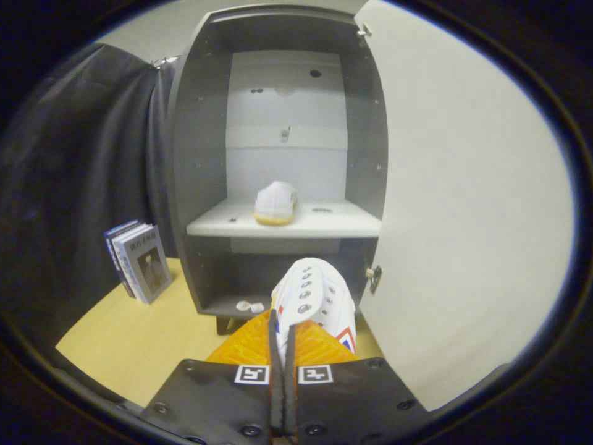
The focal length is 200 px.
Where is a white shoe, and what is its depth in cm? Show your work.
Position in the image: (277, 196)
Endpoints: (256, 200), (296, 206)
Apparent size = √((296 - 256)² + (206 - 200)²) = 40 px
Actual size ≈ 6.5 cm
Distance from the camera = focal length × actual size / apparent size = 200 × 6.5 / 40 = 32.5 cm
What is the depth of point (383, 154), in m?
0.30
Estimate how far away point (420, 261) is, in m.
0.21
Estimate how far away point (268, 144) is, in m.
0.50
